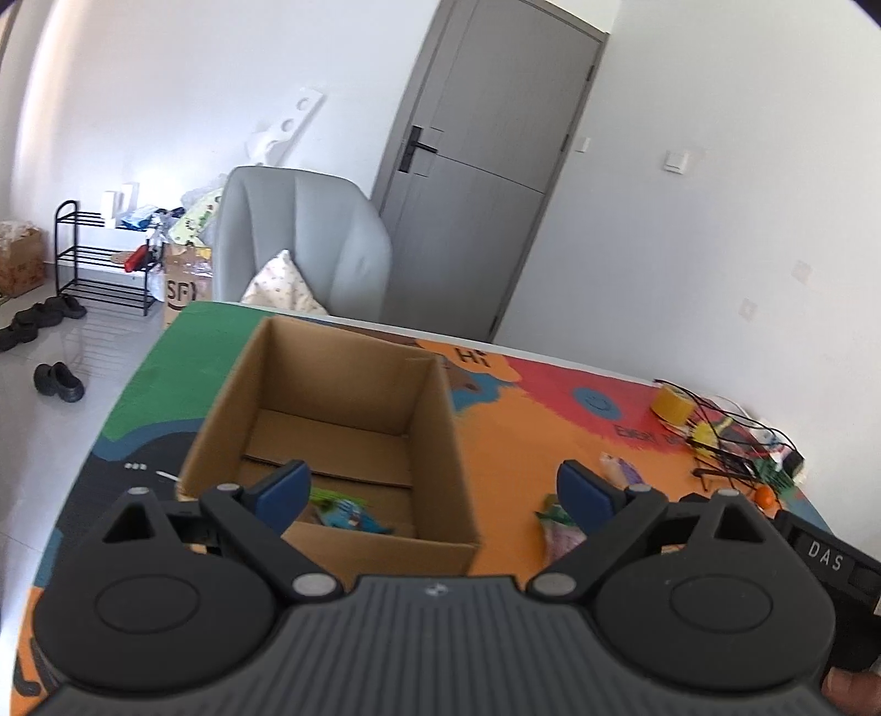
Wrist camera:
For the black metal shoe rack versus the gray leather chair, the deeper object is the black metal shoe rack.
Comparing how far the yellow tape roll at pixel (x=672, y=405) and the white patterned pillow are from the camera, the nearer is the yellow tape roll.
